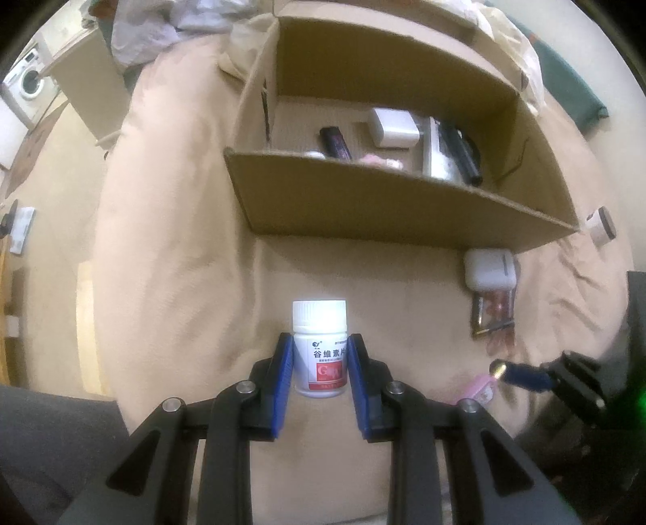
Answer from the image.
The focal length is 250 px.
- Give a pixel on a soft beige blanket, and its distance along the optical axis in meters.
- 169,242, 0.18 meters
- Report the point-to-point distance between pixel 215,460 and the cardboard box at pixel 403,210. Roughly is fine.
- ~0.15 meters.
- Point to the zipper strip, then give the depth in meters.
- No zipper strip visible.
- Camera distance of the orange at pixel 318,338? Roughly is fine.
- Not in this picture.
